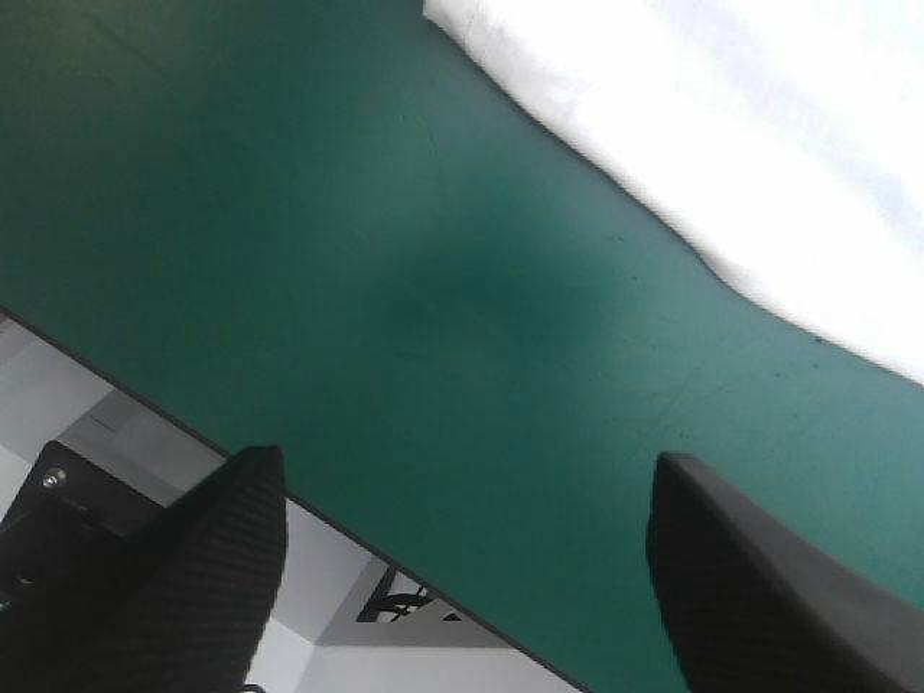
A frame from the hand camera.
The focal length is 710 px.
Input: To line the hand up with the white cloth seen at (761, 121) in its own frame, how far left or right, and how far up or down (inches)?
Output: Right by 3 inches; up by 2 inches
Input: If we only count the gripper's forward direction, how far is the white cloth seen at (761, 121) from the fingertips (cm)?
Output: Roughly 11 centimeters
